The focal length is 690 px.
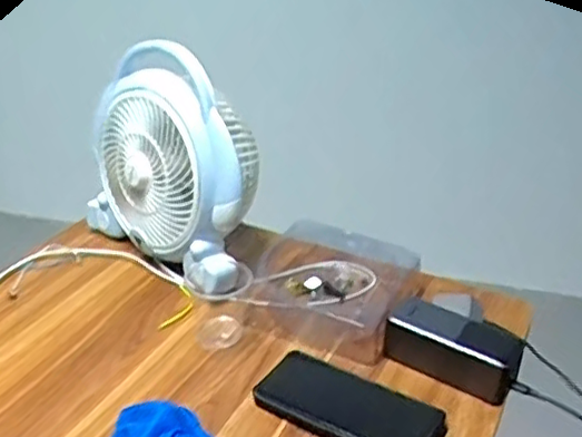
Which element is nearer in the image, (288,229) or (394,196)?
(394,196)

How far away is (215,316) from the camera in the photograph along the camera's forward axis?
2.502ft

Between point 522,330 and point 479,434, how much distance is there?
0.251 metres

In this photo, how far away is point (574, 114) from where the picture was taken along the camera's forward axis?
14.93 inches

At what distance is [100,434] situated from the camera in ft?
2.024

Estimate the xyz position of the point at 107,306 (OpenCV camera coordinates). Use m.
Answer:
(-0.211, 0.100, 0.786)

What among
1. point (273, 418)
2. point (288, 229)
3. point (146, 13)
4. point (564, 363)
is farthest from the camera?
point (564, 363)

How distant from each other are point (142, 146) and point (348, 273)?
295mm

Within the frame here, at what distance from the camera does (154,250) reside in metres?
0.851

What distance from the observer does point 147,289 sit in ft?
2.679

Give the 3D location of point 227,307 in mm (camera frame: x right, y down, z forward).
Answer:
(-71, 99, 768)

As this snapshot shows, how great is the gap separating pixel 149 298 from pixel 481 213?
1.265 ft

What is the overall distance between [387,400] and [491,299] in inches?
10.66

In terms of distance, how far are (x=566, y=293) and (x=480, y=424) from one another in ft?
5.215

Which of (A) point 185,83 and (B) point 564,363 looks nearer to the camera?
(A) point 185,83

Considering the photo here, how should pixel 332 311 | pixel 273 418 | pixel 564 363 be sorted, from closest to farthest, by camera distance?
pixel 273 418 → pixel 332 311 → pixel 564 363

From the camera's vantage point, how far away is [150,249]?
0.856 metres

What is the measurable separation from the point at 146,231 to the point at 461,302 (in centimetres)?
38.7

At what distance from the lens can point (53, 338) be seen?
0.739 meters

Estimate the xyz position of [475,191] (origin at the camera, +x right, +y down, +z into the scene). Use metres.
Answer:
(0.169, -0.025, 0.630)

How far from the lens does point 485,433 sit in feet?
2.068

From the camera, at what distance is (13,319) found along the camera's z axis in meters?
0.771

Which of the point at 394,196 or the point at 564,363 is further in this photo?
the point at 564,363
